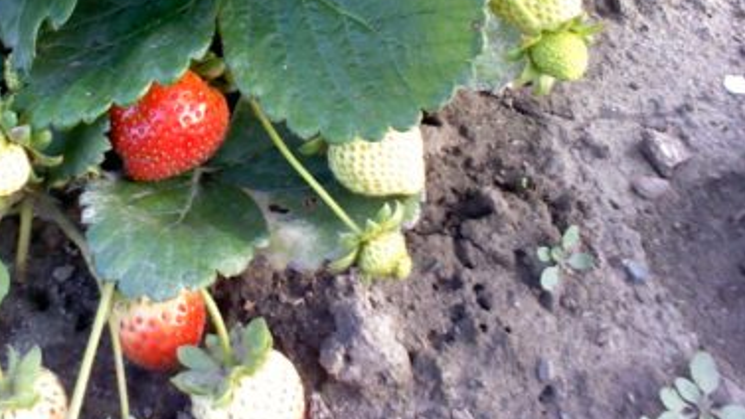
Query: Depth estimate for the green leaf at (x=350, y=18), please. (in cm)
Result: 42.5 cm
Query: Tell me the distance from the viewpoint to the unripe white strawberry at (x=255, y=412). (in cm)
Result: 41.4 cm
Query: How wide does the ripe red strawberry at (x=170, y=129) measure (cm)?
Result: 3.1 cm
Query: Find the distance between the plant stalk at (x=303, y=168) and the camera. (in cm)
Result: 43.6 cm
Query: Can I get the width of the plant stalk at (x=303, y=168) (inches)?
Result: 0.1 in
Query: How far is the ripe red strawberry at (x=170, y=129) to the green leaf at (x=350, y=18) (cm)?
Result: 5.6 cm
